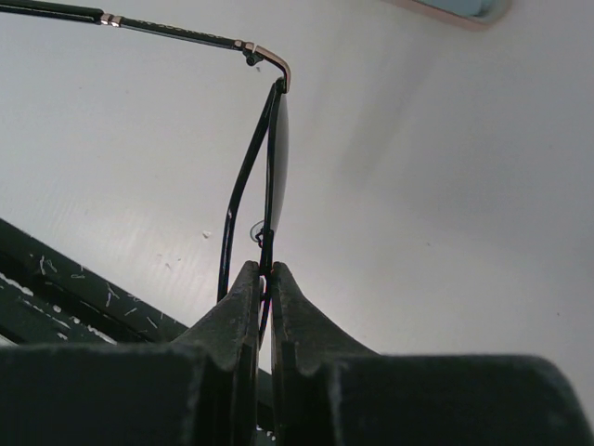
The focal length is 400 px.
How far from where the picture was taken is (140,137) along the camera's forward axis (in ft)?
0.926

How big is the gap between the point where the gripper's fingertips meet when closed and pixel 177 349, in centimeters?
11.6

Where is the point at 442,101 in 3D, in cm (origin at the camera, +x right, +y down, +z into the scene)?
(9.2, -7.8, 26.1)

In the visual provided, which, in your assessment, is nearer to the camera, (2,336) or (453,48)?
(453,48)

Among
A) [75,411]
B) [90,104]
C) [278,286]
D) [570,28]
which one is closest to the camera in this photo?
[75,411]

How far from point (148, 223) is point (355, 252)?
0.152 m

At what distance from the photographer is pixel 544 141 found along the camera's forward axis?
0.258m

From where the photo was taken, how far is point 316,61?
265 millimetres

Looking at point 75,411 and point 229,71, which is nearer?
point 75,411

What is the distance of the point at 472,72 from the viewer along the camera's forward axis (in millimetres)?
257

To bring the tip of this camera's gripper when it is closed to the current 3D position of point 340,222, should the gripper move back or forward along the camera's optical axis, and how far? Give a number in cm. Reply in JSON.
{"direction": "forward", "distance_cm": 12.7}

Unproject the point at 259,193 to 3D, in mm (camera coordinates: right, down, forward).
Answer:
(-27, -20, 279)

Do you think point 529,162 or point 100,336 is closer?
point 529,162

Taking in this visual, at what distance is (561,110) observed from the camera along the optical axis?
10.05 inches

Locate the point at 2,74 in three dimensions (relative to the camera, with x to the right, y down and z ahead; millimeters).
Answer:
(-224, -113, 286)

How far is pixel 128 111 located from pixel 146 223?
0.271 ft

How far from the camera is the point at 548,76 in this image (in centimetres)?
25.4

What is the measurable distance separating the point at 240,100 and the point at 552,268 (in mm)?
233

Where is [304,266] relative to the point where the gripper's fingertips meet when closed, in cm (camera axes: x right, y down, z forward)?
(1.7, 1.3, 13.3)

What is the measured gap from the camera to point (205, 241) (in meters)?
0.287

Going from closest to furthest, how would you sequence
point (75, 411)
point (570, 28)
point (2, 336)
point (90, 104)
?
point (75, 411) < point (570, 28) < point (90, 104) < point (2, 336)

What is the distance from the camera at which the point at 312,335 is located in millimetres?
81

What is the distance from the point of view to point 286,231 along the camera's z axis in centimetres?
28.0

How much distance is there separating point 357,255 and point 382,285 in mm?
27

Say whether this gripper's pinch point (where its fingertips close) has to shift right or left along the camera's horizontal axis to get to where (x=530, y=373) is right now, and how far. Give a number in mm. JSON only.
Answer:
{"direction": "right", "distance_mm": 31}

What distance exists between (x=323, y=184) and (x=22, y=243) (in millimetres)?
243

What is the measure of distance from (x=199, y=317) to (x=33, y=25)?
0.248 metres
